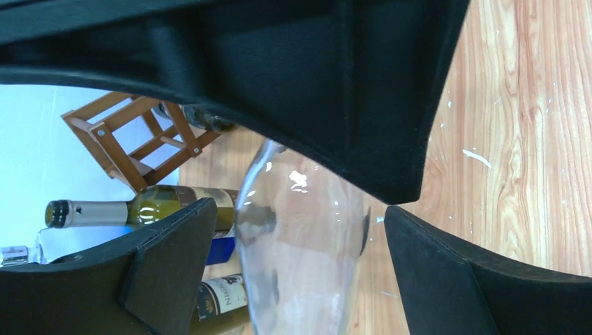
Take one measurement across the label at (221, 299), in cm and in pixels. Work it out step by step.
Actual size ≈ 4.7 cm
Endpoints: (217, 279), (224, 313)
Size in the image = √((224 − 217)² + (313 − 279)²) = 35 px
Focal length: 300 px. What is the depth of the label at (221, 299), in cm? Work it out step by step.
Depth = focal length × actual size ÷ size in the image = 300 × 4.7 ÷ 35 = 40.3 cm
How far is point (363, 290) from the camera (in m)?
0.398
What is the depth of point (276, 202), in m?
0.113
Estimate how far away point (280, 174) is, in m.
0.112
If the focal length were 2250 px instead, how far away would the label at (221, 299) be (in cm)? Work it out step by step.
Depth = focal length × actual size ÷ size in the image = 2250 × 4.7 ÷ 35 = 302.1 cm
